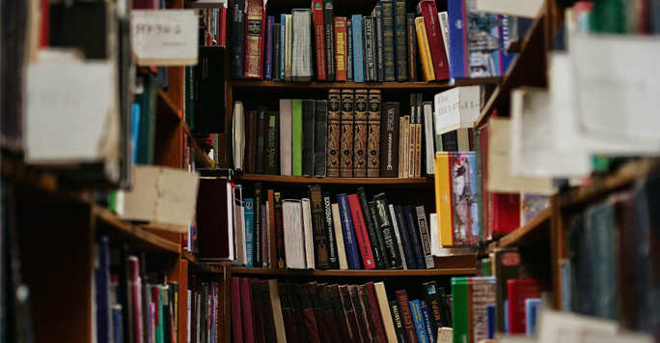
distance from camera to the thick book at pixel x=346, y=133	3.44 m
straight-line distance the thick book at pixel x=346, y=133 to the yellow book at pixel x=443, y=198	0.77 m
which nearer the yellow book at pixel x=443, y=198 or the green book at pixel x=296, y=137	the yellow book
the surface at x=641, y=68 camera range	1.85 m
